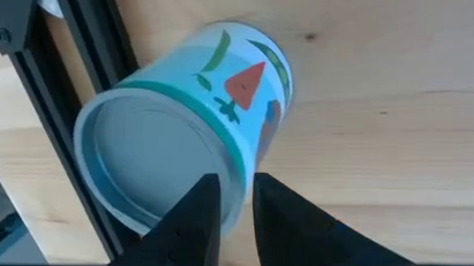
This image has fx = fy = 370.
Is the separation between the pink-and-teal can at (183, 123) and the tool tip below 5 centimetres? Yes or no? yes
